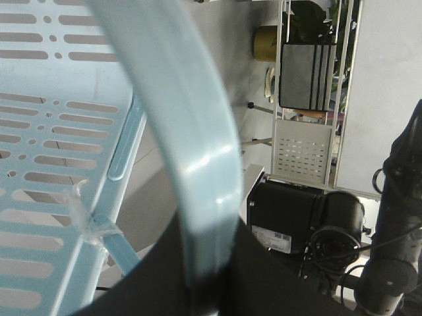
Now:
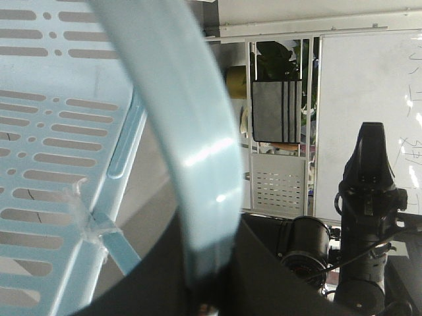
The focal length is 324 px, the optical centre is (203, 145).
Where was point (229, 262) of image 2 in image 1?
on the gripper
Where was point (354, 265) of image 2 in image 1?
[390, 244]
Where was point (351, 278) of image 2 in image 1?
[385, 256]
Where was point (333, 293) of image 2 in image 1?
[362, 268]
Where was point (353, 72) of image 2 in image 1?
[393, 38]
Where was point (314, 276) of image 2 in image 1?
[346, 251]
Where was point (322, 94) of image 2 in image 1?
[356, 60]
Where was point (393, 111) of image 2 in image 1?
out of view
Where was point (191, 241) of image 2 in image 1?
moved
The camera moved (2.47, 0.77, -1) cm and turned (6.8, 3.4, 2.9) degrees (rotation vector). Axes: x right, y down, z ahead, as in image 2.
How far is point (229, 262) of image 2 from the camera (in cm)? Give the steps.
Same point in image 1: it moves with the camera, so can't triangulate
Depth by eye ~ 8.0 cm
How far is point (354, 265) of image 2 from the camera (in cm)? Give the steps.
Same point in image 1: (390, 244)
Lens distortion: small
With the camera's turn undone = (390, 244) rotated by (-6.8, -3.4, -2.9) degrees = (378, 274)
Parallax in x = 378 - 354 = 24 px
Pixels from centre = 378 - 203 = 175 px
Depth = (focal length * move right - pixels from centre * move ahead) / parallax = (324 * 2.47 - 175 * (-1)) / 24 = (800.28 - (-175)) / 24 = 975.28 / 24 = 40.6 cm
